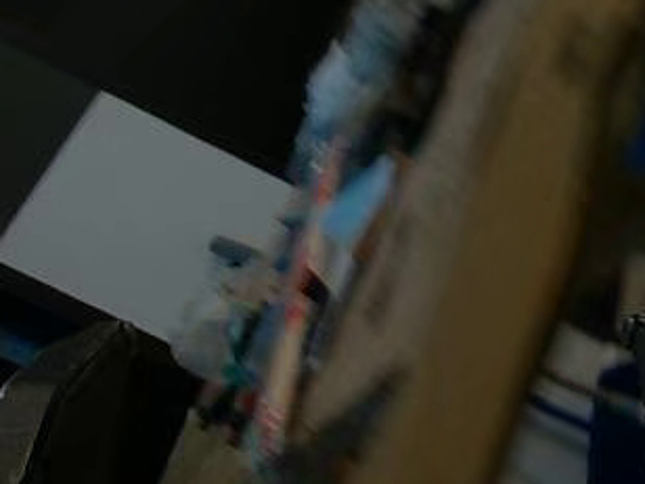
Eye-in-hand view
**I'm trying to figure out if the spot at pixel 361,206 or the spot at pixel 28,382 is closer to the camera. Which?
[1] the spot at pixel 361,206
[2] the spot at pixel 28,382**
2

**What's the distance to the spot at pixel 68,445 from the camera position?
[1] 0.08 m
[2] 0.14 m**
1

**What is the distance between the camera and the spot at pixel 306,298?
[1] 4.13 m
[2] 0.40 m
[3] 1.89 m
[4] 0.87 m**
2

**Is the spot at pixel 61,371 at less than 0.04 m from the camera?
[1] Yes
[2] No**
2

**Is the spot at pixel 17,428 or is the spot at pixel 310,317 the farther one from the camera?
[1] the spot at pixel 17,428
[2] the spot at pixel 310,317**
2

